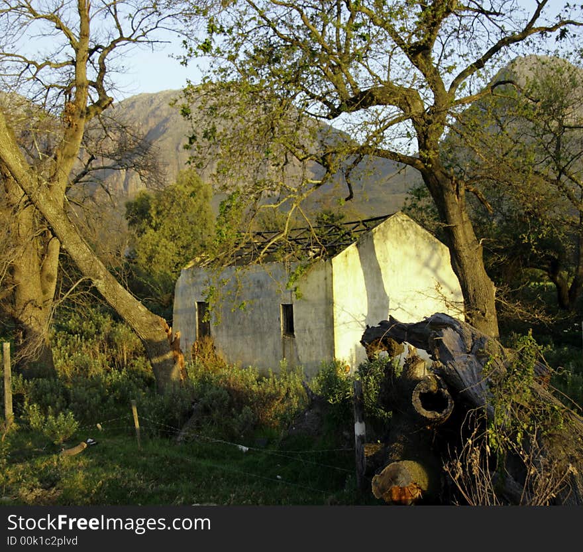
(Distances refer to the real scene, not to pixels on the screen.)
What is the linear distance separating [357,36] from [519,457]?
10.7 metres

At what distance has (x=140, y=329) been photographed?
46.3 feet

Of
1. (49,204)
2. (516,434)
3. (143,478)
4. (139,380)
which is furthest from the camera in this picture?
(139,380)

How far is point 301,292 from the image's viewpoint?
690 inches

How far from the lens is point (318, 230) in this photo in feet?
60.7

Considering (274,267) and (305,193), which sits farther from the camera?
(274,267)

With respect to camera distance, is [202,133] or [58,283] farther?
[58,283]

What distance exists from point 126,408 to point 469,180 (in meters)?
9.79

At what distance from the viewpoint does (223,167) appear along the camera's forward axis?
45.1ft

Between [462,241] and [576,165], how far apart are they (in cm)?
795

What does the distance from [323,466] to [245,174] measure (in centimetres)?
711

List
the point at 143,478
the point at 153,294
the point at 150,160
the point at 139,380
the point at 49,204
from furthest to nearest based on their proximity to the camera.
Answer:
the point at 153,294, the point at 150,160, the point at 139,380, the point at 49,204, the point at 143,478

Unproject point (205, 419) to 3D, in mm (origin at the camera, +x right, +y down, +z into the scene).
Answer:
(-1637, 2737, 12008)

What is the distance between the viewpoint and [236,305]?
19406 millimetres

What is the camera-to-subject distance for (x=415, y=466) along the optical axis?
6543 mm

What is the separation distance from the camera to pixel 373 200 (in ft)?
237

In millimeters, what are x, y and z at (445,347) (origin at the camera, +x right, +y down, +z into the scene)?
(1780, 823, 7270)

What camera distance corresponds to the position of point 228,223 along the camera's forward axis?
12.7 metres

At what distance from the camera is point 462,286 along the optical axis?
51.1 feet

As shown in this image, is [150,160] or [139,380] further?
[150,160]

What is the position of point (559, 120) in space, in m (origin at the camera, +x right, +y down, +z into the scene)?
(7.95, -4.61, 18.67)

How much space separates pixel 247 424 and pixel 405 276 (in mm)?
8788

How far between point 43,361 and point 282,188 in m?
8.33
